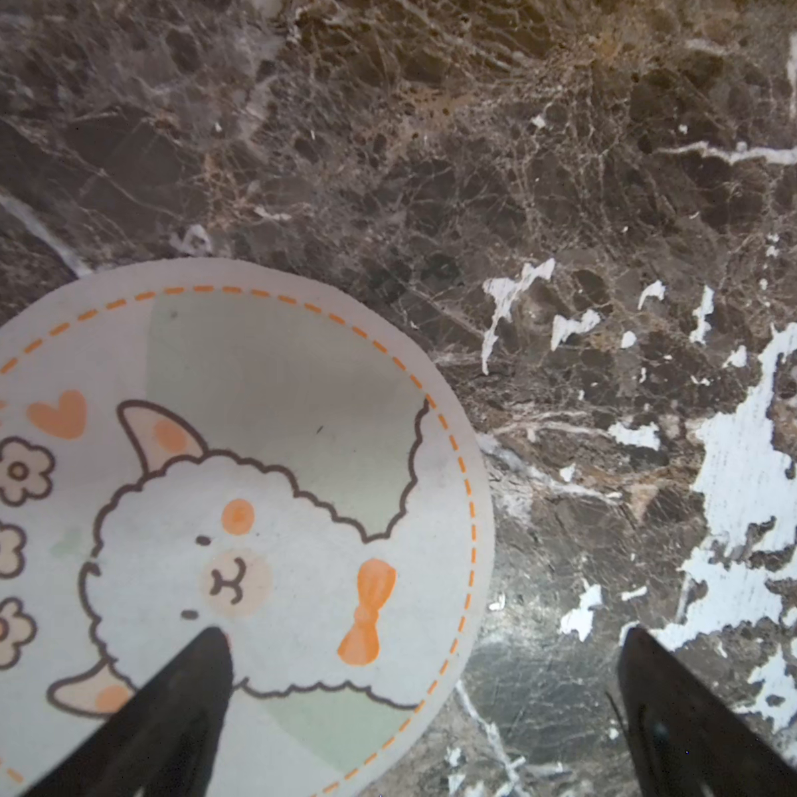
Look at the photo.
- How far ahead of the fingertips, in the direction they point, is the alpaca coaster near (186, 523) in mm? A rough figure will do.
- Approximately 43 mm.
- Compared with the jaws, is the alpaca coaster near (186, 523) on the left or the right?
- Left.
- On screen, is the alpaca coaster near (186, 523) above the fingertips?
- Yes.
